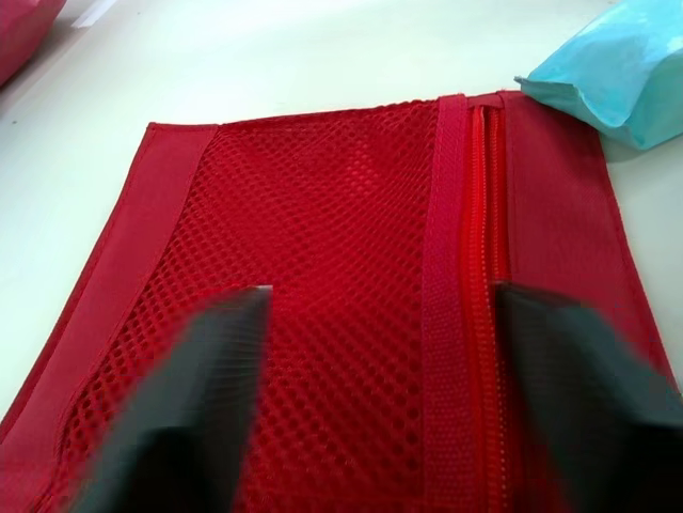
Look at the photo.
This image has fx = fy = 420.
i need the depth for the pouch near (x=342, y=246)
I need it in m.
0.135 metres.
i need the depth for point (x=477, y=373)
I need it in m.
0.090 metres.
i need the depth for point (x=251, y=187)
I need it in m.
0.165 metres.
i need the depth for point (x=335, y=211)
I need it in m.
0.147 metres.
